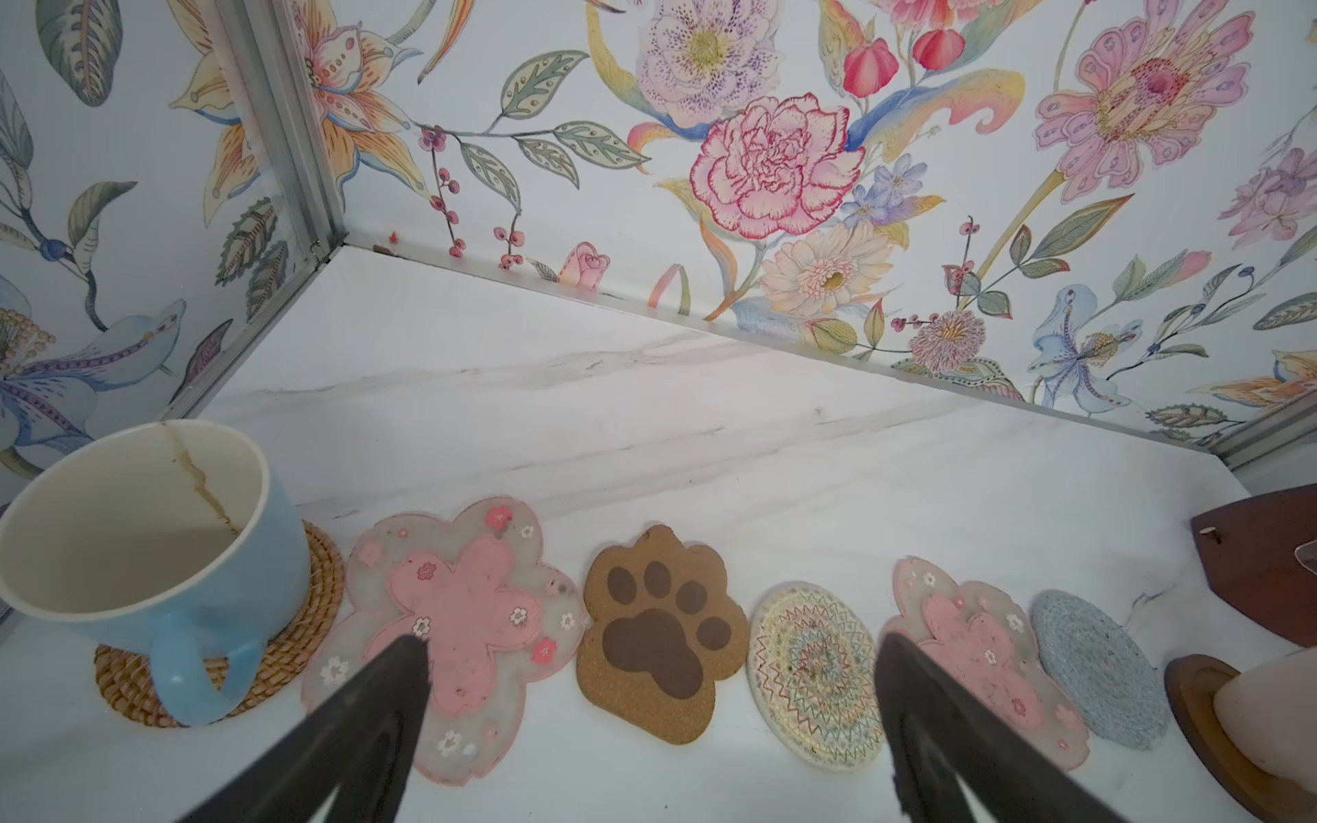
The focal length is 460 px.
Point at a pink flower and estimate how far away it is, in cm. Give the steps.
Position in the image: (463, 626)
Edge pixels: (347, 566), (542, 678)
Size in pixels = √((542 − 347)² + (678 − 566)²) = 225 px
Physical size ≈ 13.9 cm
Depth = focal length × physical size ÷ size in pixels = 460 × 13.9 ÷ 225 = 28.4 cm
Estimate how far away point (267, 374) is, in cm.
35.9
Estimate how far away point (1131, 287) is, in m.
0.52
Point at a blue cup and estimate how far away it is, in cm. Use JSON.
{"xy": [142, 527], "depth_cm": 22.5}
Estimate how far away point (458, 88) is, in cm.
41.2
